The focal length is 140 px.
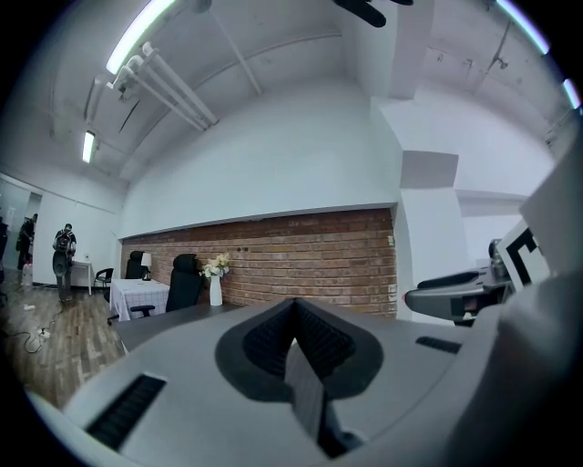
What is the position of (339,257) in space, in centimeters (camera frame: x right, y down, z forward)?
(29.2, 15.6, 84.7)

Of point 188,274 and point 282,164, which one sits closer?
point 282,164

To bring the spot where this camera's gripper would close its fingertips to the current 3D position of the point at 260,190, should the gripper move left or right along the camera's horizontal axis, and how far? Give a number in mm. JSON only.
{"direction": "left", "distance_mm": 246}

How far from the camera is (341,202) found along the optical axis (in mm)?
771

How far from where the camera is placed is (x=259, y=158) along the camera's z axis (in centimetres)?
99.6

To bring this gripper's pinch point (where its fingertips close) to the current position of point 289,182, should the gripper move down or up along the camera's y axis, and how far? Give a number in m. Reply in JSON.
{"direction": "up", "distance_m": 0.389}

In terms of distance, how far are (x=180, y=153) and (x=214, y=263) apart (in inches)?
69.34

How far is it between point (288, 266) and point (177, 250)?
1365 millimetres

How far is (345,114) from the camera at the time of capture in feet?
2.846

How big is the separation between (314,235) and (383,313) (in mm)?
682

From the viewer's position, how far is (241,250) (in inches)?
41.36

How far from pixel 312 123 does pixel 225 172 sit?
0.842m

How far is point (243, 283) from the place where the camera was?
0.997 m

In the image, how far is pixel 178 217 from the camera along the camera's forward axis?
47.02 inches

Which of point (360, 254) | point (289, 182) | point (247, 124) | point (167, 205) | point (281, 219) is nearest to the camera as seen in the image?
point (360, 254)

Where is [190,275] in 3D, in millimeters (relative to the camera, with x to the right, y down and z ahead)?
(-926, 377, 1045)

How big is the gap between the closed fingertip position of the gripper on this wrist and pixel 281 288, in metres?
0.870

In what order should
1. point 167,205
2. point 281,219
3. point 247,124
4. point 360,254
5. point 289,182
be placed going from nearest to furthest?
point 360,254
point 289,182
point 281,219
point 247,124
point 167,205

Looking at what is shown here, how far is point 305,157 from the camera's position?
88.4 centimetres

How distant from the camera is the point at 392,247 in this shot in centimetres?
76.5

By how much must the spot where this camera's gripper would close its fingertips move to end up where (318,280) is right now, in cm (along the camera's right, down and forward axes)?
(15.3, 25.3, 74.7)

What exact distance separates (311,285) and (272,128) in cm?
130.5

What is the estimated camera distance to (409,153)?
0.508 meters

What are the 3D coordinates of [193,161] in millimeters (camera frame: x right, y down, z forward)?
(-1165, -833, 1290)

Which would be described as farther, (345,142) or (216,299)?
(216,299)

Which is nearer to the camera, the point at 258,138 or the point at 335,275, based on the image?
the point at 335,275

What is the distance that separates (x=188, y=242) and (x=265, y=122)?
1440 mm
